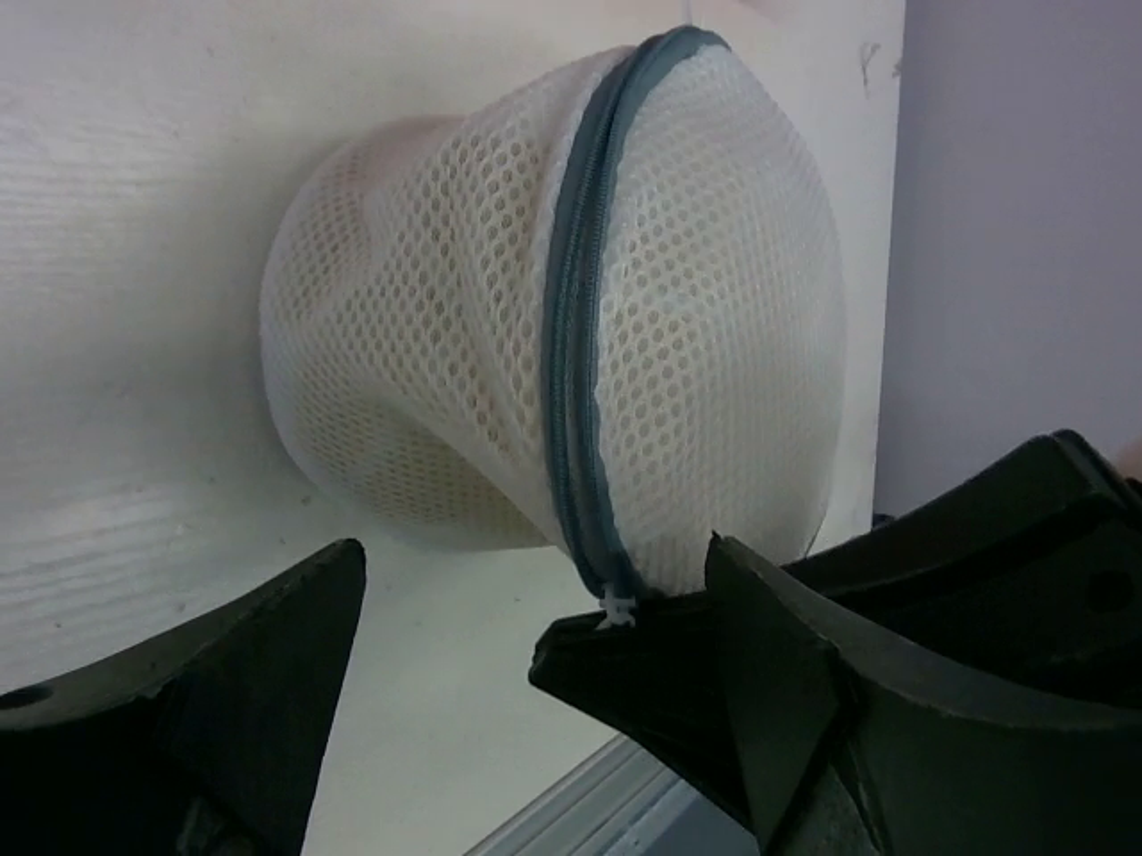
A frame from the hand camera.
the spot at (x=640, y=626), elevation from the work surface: 14 centimetres.
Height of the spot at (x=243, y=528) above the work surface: 0 centimetres.
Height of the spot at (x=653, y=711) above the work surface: 14 centimetres.
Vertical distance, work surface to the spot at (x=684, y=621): 15 centimetres.
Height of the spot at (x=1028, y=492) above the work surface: 20 centimetres.
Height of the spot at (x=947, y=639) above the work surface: 20 centimetres.
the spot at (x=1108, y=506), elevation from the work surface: 22 centimetres.
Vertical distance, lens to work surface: 22 centimetres.
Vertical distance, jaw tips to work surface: 13 centimetres.
